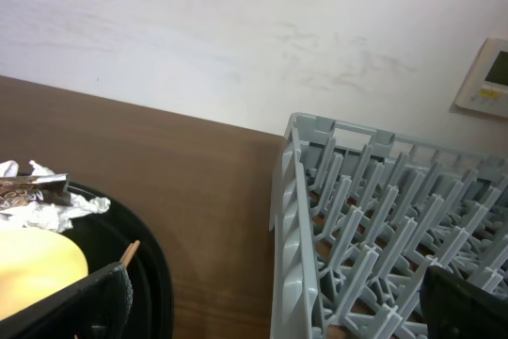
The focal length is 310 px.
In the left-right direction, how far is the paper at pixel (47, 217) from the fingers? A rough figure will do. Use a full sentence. The sideways correction needed to align the end effector with the paper at pixel (47, 217) is 22 centimetres to the left.
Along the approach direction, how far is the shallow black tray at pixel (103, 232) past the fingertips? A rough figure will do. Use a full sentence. The forward offset of the shallow black tray from the gripper's fingertips along the approach axis is 18 centimetres.
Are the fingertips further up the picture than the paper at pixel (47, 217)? No.
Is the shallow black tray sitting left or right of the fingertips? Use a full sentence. To line up with the shallow black tray, the gripper must shift left.
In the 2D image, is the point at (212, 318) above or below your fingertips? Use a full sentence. In the 2D image, the point at (212, 318) is below the fingertips.
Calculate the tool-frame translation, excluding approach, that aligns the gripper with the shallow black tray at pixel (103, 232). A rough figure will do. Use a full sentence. Move the gripper 17 centimetres to the left and 12 centimetres down.
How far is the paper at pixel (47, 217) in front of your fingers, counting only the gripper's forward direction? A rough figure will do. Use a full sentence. Looking down the gripper's axis, the fingertips are behind the paper at pixel (47, 217) by 17 centimetres.
